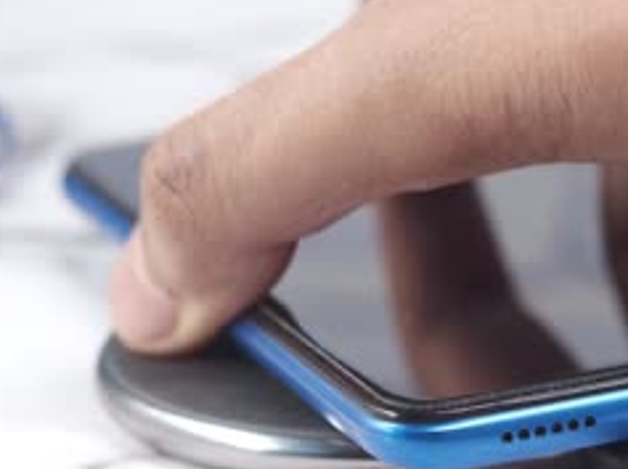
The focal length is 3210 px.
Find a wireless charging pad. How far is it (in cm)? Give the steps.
Pixel: (258, 425)
Edge pixels: (99, 377), (581, 467)
Size in pixels = sqrt((581 - 99)^2 + (467 - 377)^2) = 490 px
Actual size: about 7.1 cm
Distance from the camera = focal length * actual size / size in pixels = 3210 * 7.1 / 490 = 46.5 cm
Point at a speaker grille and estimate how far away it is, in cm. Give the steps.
Pixel: (549, 430)
Edge pixels: (502, 438), (594, 419)
Size in pixels = sqrt((594 - 502)^2 + (438 - 419)^2) = 94 px
Actual size: about 1.3 cm
Distance from the camera = focal length * actual size / size in pixels = 3210 * 1.3 / 94 = 44.4 cm
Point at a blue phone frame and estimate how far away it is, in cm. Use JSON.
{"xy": [568, 412], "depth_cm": 43.5}
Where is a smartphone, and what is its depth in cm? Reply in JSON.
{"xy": [552, 319], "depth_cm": 48.1}
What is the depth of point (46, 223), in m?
0.59
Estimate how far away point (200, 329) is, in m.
0.48
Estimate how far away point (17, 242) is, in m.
0.58
